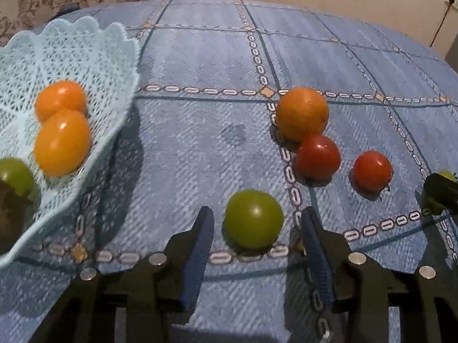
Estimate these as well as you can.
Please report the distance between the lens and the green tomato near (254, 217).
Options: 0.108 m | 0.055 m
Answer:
0.108 m
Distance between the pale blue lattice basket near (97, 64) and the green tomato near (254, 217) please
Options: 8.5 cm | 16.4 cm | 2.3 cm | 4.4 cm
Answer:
16.4 cm
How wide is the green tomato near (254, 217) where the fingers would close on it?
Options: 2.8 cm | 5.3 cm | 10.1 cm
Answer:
2.8 cm
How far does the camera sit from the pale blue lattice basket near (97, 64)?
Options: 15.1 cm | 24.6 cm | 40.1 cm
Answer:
15.1 cm
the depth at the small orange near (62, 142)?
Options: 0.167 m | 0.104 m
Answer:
0.104 m
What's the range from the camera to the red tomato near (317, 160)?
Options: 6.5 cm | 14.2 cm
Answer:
14.2 cm
